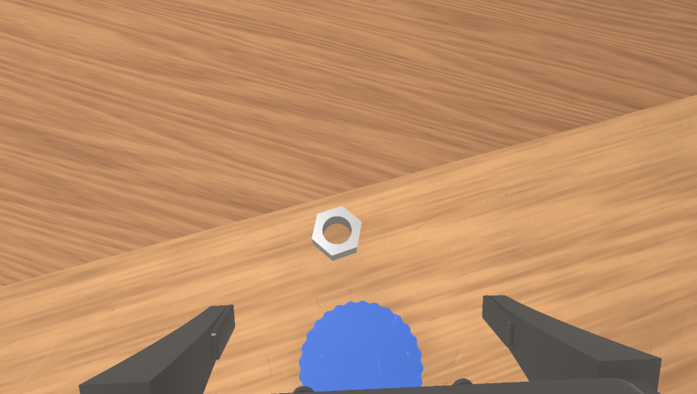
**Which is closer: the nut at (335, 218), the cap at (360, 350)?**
cap

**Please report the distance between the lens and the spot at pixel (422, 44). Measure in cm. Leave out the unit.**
27.8

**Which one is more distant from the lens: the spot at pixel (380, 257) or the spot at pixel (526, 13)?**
spot at pixel (526, 13)

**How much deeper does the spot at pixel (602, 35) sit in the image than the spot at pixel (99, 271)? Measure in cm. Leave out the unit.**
7.8

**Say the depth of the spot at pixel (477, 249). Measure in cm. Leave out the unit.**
21.6

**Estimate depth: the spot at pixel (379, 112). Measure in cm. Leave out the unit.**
25.4

